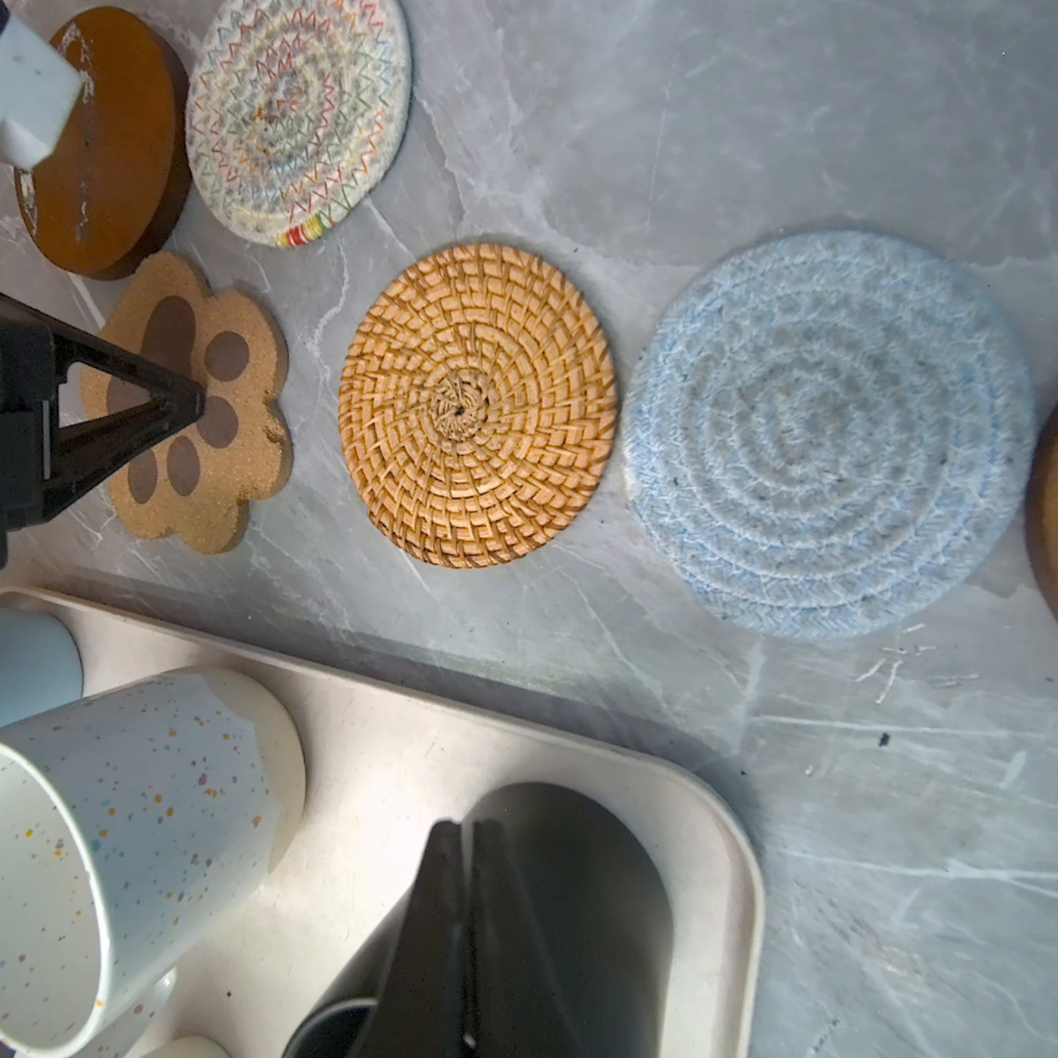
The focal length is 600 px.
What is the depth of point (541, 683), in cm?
21.0
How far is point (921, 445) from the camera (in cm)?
16.0
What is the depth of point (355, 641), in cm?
24.0
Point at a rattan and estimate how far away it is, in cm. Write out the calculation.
Location: (477, 387)
Endpoints: (439, 253), (515, 558)
Apparent size = sqrt((515 - 439)**2 + (558 - 253)**2) = 314 px
Physical size ~ 10.6 cm
Depth = focal length * physical size / apparent size = 600 * 10.6 / 314 = 20.3 cm
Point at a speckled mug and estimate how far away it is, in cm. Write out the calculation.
Location: (107, 821)
Endpoints: (13, 724), (196, 940)
Apparent size = sqrt((196 - 13)**2 + (940 - 724)**2) = 283 px
Physical size ~ 8.3 cm
Depth = focal length * physical size / apparent size = 600 * 8.3 / 283 = 17.6 cm
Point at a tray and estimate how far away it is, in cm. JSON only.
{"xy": [406, 755], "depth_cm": 22.9}
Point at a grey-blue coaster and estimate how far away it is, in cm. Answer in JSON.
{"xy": [830, 420], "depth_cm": 16.8}
